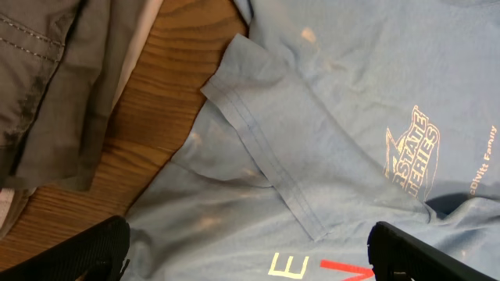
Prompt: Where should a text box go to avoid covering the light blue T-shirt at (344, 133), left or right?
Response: left

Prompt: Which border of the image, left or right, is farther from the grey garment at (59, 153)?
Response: right

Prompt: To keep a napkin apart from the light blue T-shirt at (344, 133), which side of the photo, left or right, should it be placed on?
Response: left

